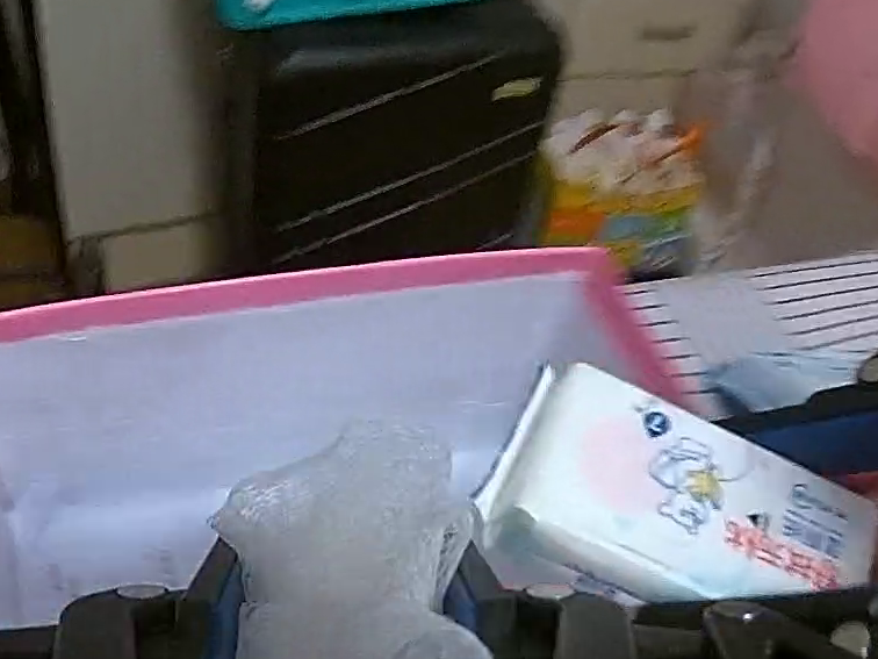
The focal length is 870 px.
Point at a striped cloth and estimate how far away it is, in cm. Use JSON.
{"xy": [853, 302], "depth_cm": 44.5}
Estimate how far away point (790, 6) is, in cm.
109.3
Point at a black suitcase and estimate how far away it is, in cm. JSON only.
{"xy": [375, 135], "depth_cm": 85.8}
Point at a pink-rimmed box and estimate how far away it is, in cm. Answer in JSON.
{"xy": [98, 428], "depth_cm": 27.4}
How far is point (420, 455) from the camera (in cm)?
14.8
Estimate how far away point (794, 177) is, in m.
1.147
